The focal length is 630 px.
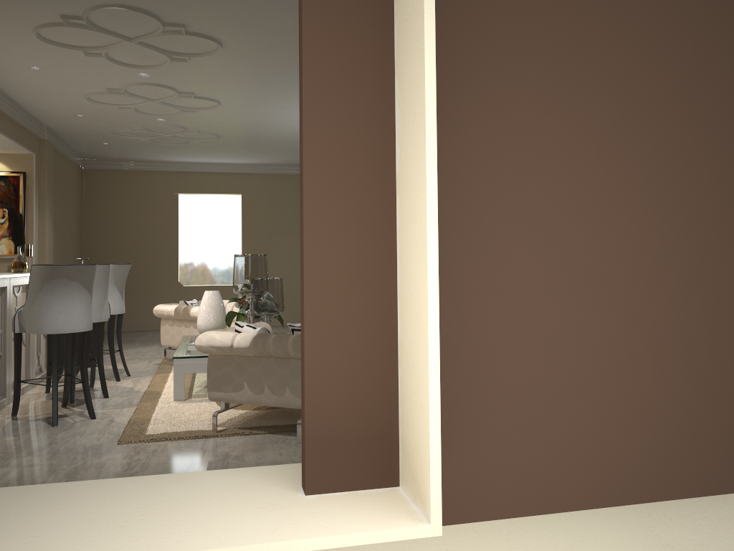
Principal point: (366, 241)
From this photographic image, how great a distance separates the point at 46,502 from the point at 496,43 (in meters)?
0.93

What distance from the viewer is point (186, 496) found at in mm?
893

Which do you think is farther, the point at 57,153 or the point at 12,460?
the point at 57,153

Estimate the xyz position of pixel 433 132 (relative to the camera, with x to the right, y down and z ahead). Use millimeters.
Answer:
(84, -138, 802)

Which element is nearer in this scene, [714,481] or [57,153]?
[714,481]

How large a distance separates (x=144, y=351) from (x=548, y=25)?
6491 mm

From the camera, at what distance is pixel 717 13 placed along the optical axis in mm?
1076

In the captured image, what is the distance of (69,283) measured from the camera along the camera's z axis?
147 inches

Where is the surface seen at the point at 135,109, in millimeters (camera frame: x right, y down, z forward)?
(-2160, -1232, 5930)

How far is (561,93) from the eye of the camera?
1002 mm

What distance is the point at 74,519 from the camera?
2.68 feet

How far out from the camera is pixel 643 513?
3.80 feet

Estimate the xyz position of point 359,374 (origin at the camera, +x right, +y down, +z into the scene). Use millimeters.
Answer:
(-11, 191, 913)

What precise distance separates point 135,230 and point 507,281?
28.7 feet

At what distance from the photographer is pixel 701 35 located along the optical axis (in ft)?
3.50

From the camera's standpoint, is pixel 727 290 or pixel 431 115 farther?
pixel 727 290

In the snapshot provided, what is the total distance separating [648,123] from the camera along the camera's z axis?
1.04 metres

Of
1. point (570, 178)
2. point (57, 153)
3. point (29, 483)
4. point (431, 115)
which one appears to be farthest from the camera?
point (57, 153)

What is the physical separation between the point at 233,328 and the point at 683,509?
115 inches

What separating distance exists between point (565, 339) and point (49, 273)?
3455mm

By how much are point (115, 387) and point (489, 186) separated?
4.52 m

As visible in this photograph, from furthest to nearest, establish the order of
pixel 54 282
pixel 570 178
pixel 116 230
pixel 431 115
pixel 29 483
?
pixel 116 230, pixel 54 282, pixel 29 483, pixel 570 178, pixel 431 115

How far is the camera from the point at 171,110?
597 centimetres
